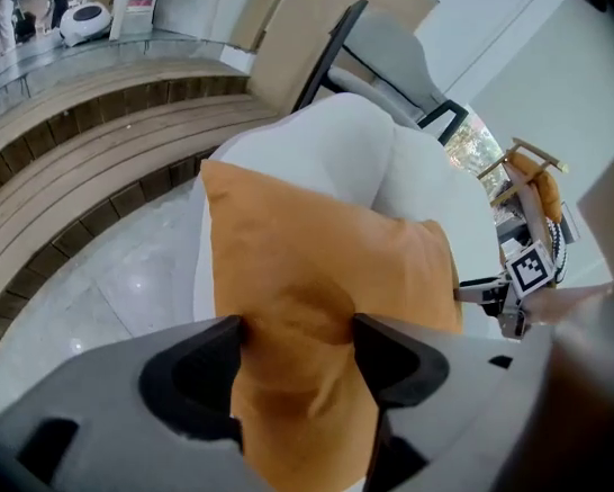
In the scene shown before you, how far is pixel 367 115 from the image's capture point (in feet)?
0.830

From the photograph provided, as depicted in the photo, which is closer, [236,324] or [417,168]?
[236,324]

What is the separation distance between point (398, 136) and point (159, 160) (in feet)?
1.913

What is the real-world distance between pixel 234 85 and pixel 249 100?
4.33 inches

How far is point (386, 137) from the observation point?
283 millimetres

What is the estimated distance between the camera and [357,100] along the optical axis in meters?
0.249

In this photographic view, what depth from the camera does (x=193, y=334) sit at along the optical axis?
0.184 ft

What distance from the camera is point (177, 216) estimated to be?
0.387 m

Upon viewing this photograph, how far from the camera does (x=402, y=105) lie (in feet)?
1.880

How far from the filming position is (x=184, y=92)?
1.375ft

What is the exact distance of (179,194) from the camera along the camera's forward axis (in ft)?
1.338

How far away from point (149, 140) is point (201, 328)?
58.5 centimetres

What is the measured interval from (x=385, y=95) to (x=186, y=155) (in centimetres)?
85.2

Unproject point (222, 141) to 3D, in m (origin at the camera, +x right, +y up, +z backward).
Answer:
(-0.273, 0.339, -0.454)

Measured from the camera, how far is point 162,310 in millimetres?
296

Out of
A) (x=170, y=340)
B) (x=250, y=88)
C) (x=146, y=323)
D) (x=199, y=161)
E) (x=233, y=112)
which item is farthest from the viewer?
(x=250, y=88)

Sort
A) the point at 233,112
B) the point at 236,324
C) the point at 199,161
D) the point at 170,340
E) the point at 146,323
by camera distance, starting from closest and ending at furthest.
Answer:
the point at 170,340
the point at 236,324
the point at 146,323
the point at 199,161
the point at 233,112

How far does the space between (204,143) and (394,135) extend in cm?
52.0

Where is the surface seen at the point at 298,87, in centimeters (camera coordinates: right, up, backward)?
(-3.0, 78.5, -64.4)

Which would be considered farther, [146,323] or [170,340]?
[146,323]

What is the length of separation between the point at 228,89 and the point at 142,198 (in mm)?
684

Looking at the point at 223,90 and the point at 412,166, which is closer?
the point at 412,166

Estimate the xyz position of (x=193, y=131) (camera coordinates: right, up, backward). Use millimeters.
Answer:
(-362, 370, -412)
